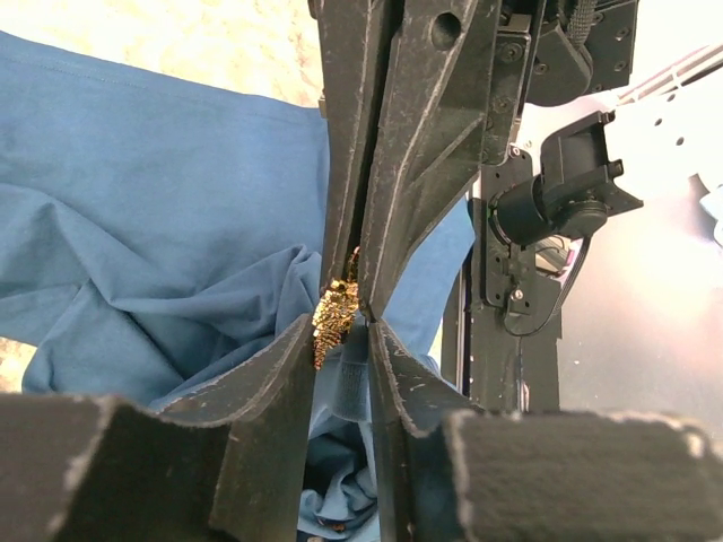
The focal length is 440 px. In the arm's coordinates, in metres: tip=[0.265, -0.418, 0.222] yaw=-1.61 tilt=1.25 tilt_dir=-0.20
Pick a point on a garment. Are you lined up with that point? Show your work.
Garment: pixel (164, 198)
Going straight down, the gripper lands at: (342, 326)
Offset right in the picture ≈ -0.068 m
Offset up in the picture ≈ 0.128 m
Picture right, in the arm's axes = (cos(yaw), sin(yaw)) = (cos(-1.61), sin(-1.61)) = (-0.039, -0.999)
Picture up, in the arm's axes = (-sin(yaw), cos(yaw)) = (0.999, -0.039)
Move = offset right × picture right + offset up × picture up = -0.068 × (-0.039, -0.999) + 0.128 × (0.999, -0.039) = (0.131, 0.063) m
Goal = tip + move = (0.265, -0.418) + (0.131, 0.063) = (0.396, -0.355) m
Distance to move = √(0.131² + 0.063²) = 0.145 m
Lined up (within 0.02 m)? 0.145 ≥ 0.02, so no
